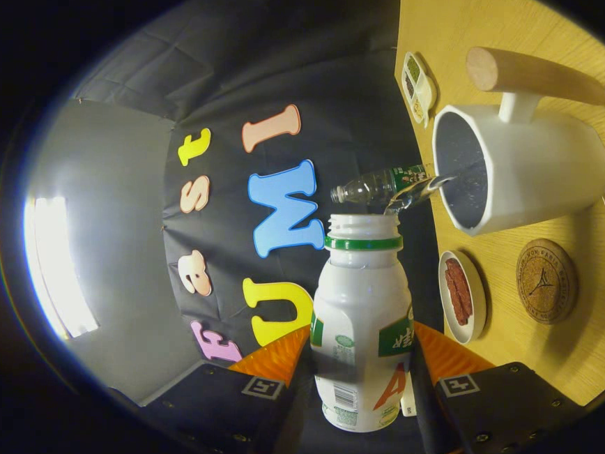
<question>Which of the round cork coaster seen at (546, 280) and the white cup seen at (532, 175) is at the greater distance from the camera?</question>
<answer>The round cork coaster.</answer>
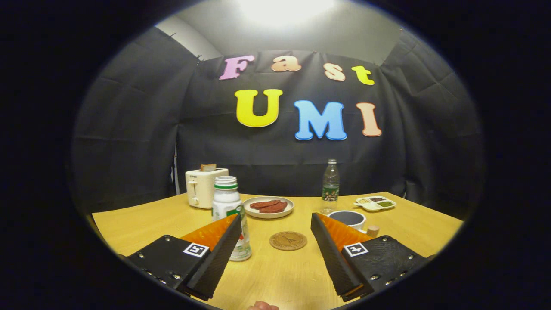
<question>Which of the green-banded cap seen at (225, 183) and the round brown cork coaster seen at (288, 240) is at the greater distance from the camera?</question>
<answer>The round brown cork coaster.</answer>
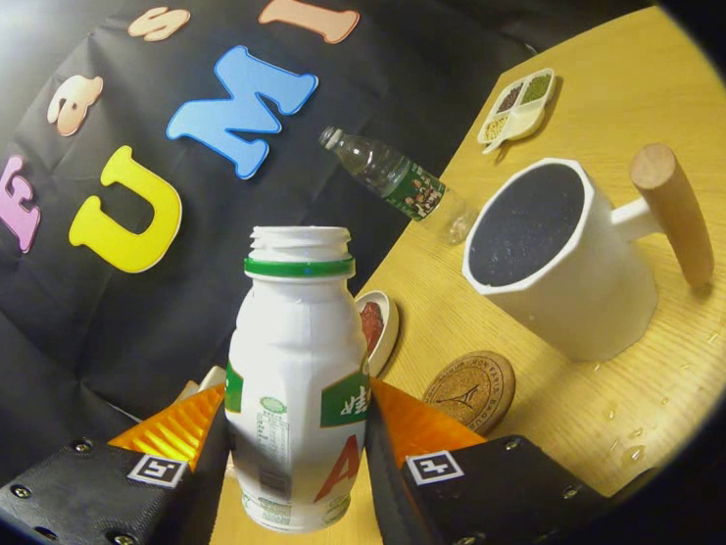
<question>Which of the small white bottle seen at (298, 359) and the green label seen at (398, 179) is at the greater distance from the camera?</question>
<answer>The green label.</answer>
